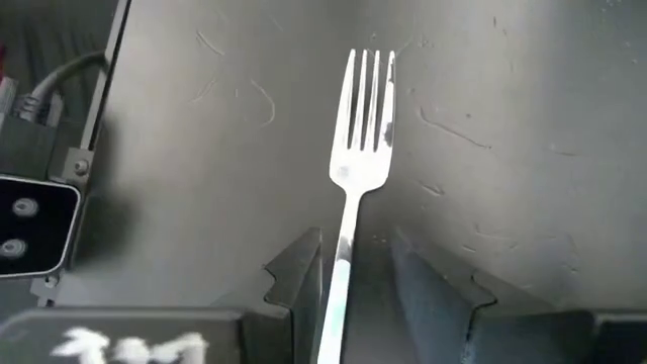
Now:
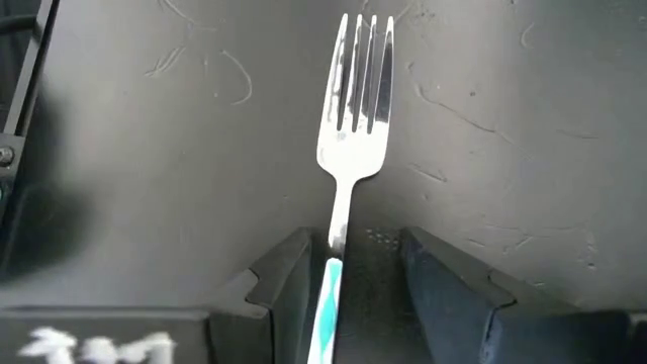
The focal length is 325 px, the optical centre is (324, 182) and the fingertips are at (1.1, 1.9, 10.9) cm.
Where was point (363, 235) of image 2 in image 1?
[368, 240]
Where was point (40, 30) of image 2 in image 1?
[108, 64]
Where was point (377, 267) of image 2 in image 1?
[381, 268]
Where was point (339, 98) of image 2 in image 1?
[348, 121]
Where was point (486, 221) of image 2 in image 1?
[478, 230]
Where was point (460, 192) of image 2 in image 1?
[455, 203]
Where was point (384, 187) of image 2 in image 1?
[388, 198]
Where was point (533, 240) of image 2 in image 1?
[521, 247]
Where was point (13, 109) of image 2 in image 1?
[87, 128]
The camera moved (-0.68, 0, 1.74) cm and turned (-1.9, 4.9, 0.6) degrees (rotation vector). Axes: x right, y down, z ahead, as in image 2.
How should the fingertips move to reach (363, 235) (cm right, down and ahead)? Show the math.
In image 1: (368, 240)
Lens distortion: small
Without the rotation = (368, 240) rotated by (1.9, -4.9, -0.6) degrees = (340, 228)
Shift in x = 340 - 363 = -23 px
Pixels from centre = 340 - 324 = 16 px
Depth = (focal length * move right - pixels from centre * move ahead) / shift = (325 * (-0.68) - 16 * 1.74) / (-23) = (-221 - 27.84) / (-23) = -248.84 / (-23) = 10.8 cm
Right of the camera = (x - centre x) * depth / focal length = (363 - 324) * 10.8 / 325 = 1.3 cm
Down from the camera = (y - centre y) * depth / focal length = (235 - 182) * 10.8 / 325 = 1.8 cm
Offset = (right, down, depth) - fingertips = (1.3, 1.8, 10.8) - (1.1, 1.9, 10.9) = (0.2, -0.1, -0.1) cm
Between the fingers? yes
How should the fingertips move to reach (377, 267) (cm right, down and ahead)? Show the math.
In image 1: (381, 268)
Lens distortion: small
Without the rotation = (381, 268) rotated by (1.9, -4.9, -0.6) degrees = (353, 255)
Shift in x = 353 - 377 = -24 px
Pixels from centre = 353 - 324 = 29 px
Depth = (focal length * move right - pixels from centre * move ahead) / shift = (325 * (-0.68) - 29 * 1.74) / (-24) = (-221 - 50.46) / (-24) = -271.46 / (-24) = 11.3 cm
Right of the camera = (x - centre x) * depth / focal length = (377 - 324) * 11.3 / 325 = 1.8 cm
Down from the camera = (y - centre y) * depth / focal length = (267 - 182) * 11.3 / 325 = 3.0 cm
Offset = (right, down, depth) - fingertips = (1.8, 3.0, 11.3) - (1.1, 1.9, 10.9) = (0.7, 1.1, 0.4) cm
Between the fingers? maybe
